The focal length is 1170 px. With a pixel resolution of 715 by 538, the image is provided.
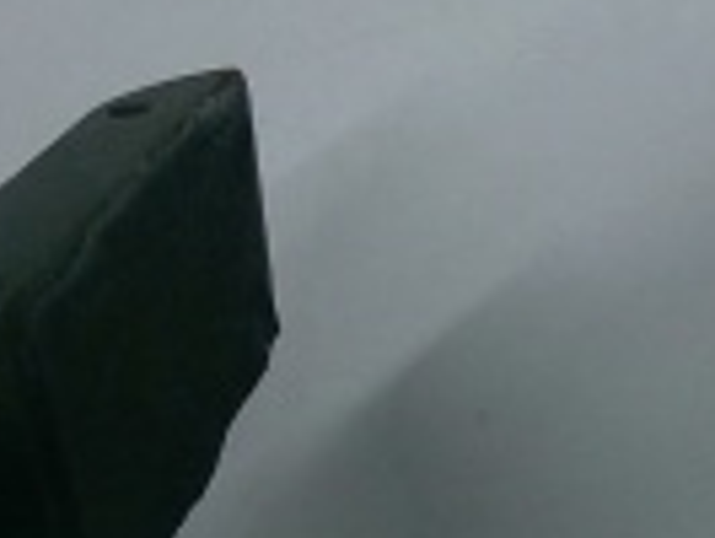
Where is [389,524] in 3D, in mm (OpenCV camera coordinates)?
(4, 24, 114)

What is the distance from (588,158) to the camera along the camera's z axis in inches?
4.69

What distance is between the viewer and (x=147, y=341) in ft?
0.289

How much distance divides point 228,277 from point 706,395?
1.74 inches

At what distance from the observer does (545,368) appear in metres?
0.113

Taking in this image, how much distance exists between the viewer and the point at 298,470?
11.9 cm

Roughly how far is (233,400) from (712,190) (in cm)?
5.0

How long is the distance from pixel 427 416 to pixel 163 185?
39 mm

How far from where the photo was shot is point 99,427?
8.2 centimetres

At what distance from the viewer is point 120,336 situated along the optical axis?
0.084 metres

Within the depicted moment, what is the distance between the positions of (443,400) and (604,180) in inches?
1.08

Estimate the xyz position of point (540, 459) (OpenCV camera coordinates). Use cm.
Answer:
(1.7, 1.8, 11.0)

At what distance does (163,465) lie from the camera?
0.299 ft

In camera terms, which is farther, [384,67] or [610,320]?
[384,67]

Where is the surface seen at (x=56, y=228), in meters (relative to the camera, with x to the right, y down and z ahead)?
(-0.019, -0.003, 0.082)

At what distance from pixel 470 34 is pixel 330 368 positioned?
0.040 m

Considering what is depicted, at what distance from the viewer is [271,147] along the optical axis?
0.441 feet

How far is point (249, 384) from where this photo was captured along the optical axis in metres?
0.111

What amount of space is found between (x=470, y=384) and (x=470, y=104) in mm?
31
